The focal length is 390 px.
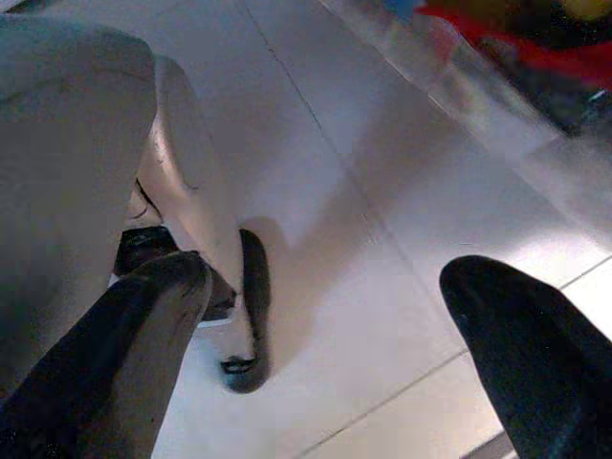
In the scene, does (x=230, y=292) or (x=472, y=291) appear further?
(x=230, y=292)

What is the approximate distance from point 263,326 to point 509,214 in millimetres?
369

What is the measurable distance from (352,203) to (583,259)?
1.058 ft

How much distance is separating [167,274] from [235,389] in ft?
1.540

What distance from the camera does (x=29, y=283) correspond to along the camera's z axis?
0.085 meters

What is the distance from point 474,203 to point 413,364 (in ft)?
0.778

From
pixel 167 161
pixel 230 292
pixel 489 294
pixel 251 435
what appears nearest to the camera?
pixel 489 294

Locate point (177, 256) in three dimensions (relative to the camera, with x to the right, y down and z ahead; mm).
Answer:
(-32, 8, 95)

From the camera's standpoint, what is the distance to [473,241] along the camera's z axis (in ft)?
1.766

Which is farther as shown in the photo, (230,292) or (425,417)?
(425,417)

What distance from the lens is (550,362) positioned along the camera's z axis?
0.064 metres

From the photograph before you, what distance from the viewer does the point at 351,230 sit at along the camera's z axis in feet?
1.797

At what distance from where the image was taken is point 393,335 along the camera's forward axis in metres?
0.519

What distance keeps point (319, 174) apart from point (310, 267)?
5.28 inches

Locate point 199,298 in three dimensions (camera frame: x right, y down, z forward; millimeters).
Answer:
(-27, 19, 99)

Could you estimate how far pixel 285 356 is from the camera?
0.510 m

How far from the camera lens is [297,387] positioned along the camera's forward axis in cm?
50.5

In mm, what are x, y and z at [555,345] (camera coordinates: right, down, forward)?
(41, 20, 64)

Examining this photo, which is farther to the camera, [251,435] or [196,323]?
[251,435]

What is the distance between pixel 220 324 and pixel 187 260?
11.83 inches

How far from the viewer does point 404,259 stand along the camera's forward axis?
0.539m

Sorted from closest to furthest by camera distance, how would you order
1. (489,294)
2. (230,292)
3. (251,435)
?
(489,294) < (230,292) < (251,435)

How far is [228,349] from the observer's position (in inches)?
17.88
